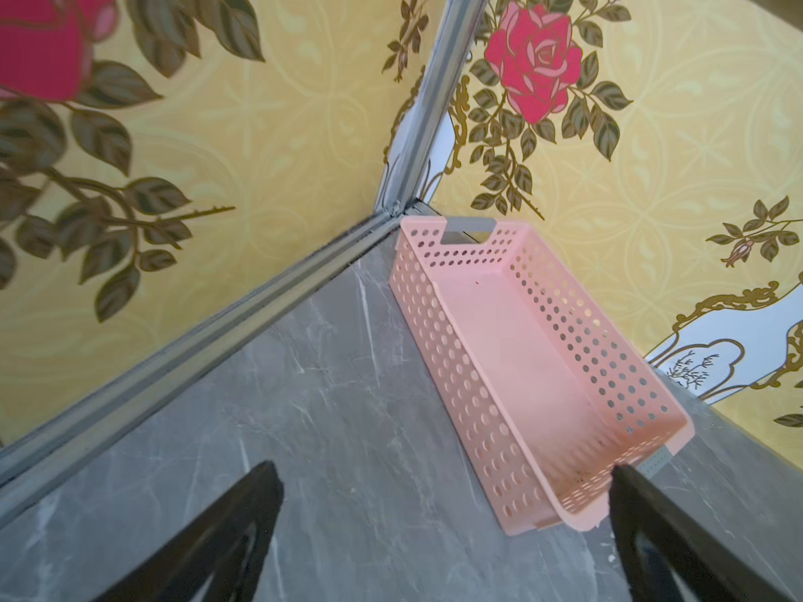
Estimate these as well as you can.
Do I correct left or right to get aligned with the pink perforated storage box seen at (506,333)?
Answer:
right
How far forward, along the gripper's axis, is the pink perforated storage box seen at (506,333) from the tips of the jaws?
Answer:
301 mm
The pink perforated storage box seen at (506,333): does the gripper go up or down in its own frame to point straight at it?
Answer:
down
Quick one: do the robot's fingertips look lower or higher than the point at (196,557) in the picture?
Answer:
higher
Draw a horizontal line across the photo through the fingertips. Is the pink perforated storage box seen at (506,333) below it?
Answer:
no
